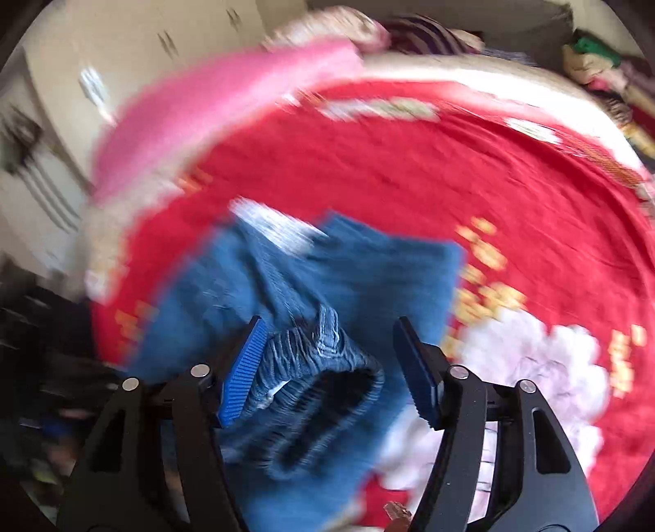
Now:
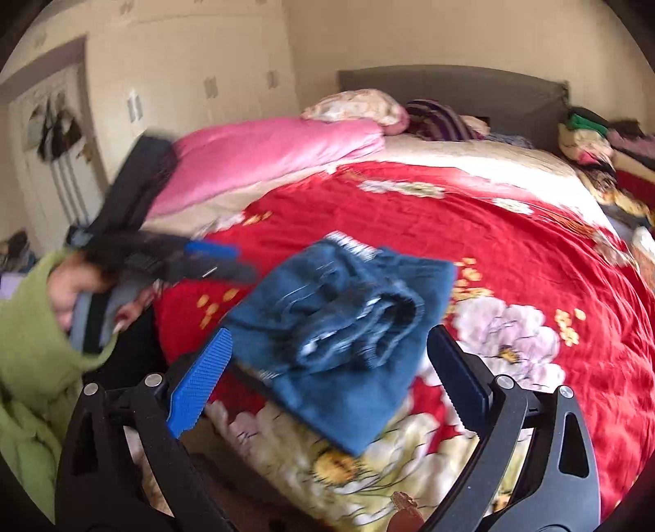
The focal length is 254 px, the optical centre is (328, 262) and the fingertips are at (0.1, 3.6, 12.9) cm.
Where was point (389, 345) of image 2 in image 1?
[319, 444]
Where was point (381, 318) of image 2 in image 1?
[297, 402]
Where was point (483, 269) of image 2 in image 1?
[506, 240]
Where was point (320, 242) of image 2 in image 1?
[228, 228]
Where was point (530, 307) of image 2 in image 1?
[579, 330]
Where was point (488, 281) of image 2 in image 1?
[515, 268]
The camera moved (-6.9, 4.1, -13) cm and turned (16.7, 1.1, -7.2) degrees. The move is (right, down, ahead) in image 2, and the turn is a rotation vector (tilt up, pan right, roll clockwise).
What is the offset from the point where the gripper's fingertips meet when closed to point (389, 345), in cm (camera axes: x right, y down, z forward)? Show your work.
Match in image 1: (319, 444)
Lens distortion: too large to triangulate
Depth by eye ≈ 20.3 cm
Right of the camera ≈ 5.2 cm
Down from the camera ≈ 7.1 cm
Offset = (right, down, depth) - fingertips = (5.2, 7.1, 20.3) - (0.1, 3.6, 12.9) = (5.1, 3.5, 7.4) cm
Between the fingers? no
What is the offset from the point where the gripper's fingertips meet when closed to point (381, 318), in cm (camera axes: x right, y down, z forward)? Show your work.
Match in image 1: (297, 402)
Lens distortion: noticeable, but triangulation still works here
With the camera's turn undone = (297, 402) rotated by (-16.7, -1.1, 7.2) degrees = (257, 514)
Parallax in y = 514 - 318 = 196 px
Pixels from centre = 514 - 262 = 252 px
Depth = (focal length × move down - pixels from centre × move ahead) / parallax = (254 × 4.1 - 252 × (-13)) / 196 = (1041.4 - (-3276)) / 196 = 4317.4 / 196 = 22.0 cm
Right of the camera ≈ 4.7 cm
Down from the camera ≈ 5.1 cm
Offset = (right, down, depth) - fingertips = (4.7, 5.1, 22.0) - (0.1, 3.6, 12.9) = (4.6, 1.5, 9.1) cm
Between the fingers? no
